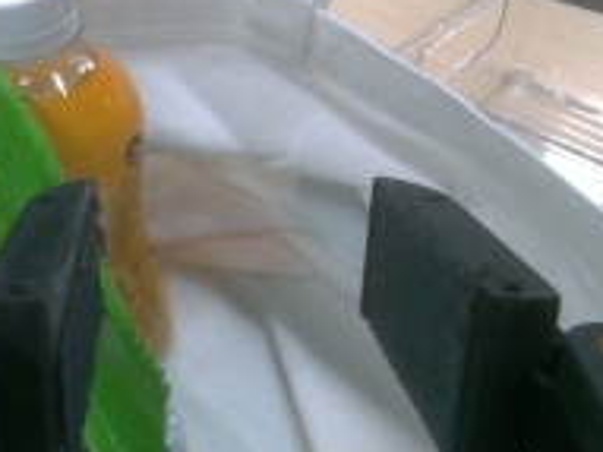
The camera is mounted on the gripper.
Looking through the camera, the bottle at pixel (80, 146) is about 0.19 m away.
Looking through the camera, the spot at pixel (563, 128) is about 0.41 m away.
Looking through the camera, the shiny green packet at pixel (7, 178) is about 0.15 m away.
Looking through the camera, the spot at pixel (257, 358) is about 0.28 m away.
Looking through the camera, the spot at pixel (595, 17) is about 0.50 m away.
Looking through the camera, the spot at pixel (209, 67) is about 0.27 m away.
